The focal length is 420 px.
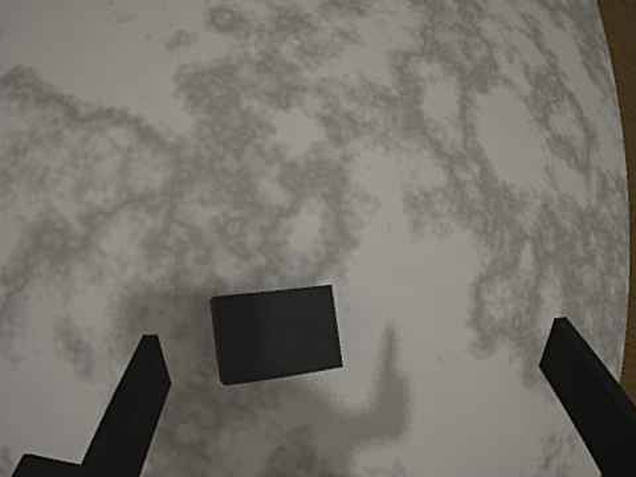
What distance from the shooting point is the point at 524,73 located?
31.4cm

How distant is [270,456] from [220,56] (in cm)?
21.5

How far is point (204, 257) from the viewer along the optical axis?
0.20 m

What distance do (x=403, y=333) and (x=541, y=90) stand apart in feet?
0.82

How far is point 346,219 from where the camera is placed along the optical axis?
22.6cm

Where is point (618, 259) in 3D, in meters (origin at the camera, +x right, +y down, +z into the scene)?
(0.264, 0.018, 0.307)

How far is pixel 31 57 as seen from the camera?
0.606 feet

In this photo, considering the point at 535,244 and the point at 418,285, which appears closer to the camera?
the point at 418,285

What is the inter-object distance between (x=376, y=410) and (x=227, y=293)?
0.10 meters

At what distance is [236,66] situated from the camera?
0.22 m

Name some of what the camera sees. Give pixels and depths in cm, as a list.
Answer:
- block [274,334]: 17.9 cm

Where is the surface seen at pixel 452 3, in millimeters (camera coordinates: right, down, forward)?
(113, -196, 304)

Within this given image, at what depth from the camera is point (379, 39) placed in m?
0.27

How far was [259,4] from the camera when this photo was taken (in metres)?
0.24

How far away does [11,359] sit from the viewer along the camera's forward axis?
0.15 m

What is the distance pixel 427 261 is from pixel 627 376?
1.53 meters

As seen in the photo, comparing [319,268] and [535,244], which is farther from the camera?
[535,244]

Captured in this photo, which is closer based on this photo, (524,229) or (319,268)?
(319,268)
